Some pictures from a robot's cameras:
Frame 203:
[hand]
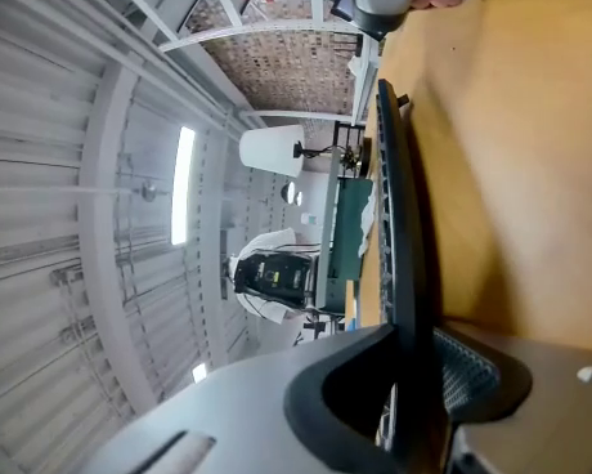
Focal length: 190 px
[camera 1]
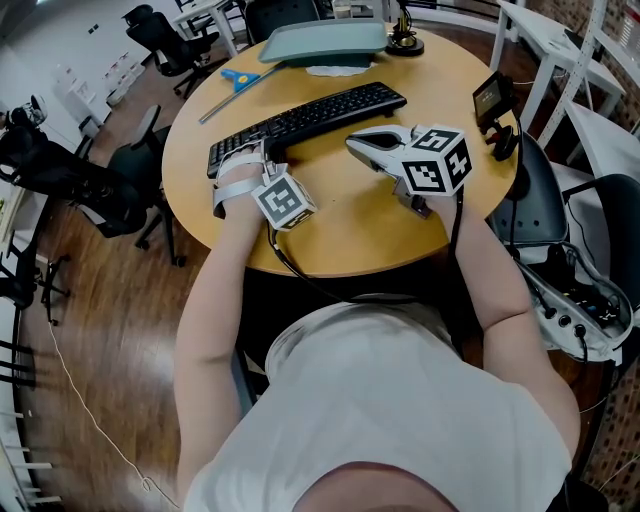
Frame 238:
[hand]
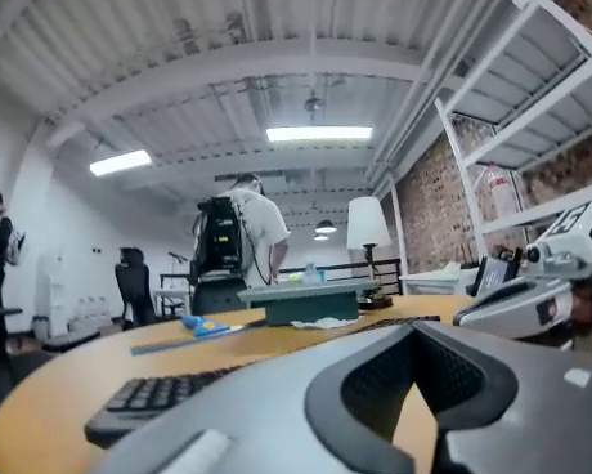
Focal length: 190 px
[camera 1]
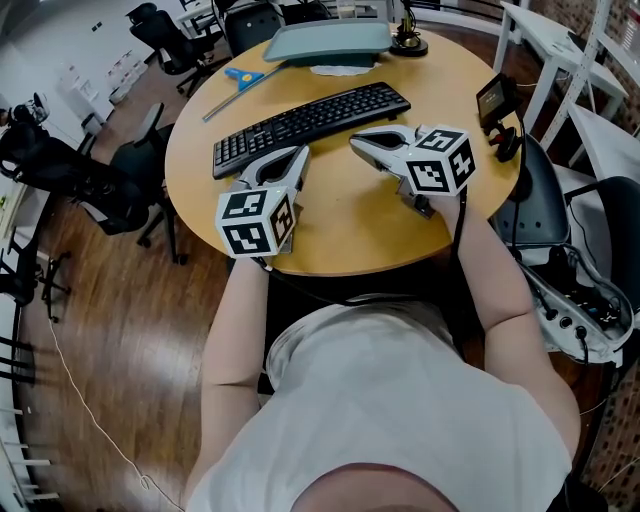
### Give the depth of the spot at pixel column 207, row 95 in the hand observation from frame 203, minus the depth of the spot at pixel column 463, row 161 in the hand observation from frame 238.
1.38m

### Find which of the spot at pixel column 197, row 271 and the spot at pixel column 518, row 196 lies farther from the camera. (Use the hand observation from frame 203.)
the spot at pixel column 197, row 271

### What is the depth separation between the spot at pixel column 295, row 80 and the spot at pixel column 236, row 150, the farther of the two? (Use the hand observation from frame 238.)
1.08m

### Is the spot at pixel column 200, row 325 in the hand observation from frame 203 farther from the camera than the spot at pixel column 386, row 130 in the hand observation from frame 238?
yes

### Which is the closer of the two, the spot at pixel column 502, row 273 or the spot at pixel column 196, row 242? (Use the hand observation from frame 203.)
the spot at pixel column 502, row 273

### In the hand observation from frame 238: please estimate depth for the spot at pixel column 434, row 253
2.23m

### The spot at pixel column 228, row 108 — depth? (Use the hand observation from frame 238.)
2.01m

